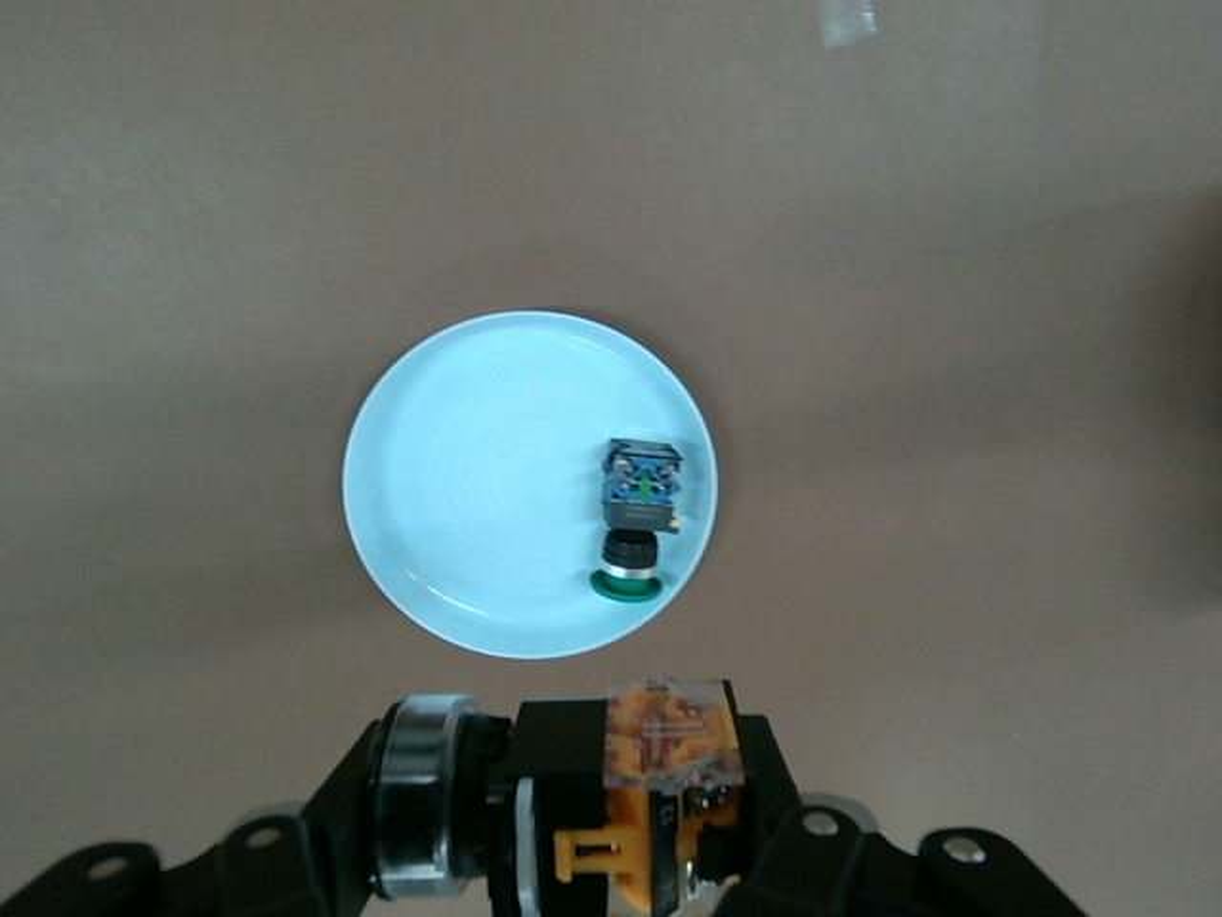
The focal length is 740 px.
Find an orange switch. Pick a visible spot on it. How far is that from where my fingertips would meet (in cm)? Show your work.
Where the fingertips would meet: at (570, 746), depth ≈ 16.4 cm
Orange switch: at (659, 755), depth ≈ 12.6 cm
Ahead = object depth - fingertip depth = 12.6 - 16.4 = -3.8 cm
Right of the fingertips ≈ 1.8 cm
Down from the fingertips ≈ -1.3 cm
Distance = √(ahead² + right² + down²) = √((-3.8)² + 1.8² + (-1.3)²) = 4.4 cm
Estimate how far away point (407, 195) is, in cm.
33.8
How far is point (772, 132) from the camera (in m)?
0.343
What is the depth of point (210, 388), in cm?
35.8
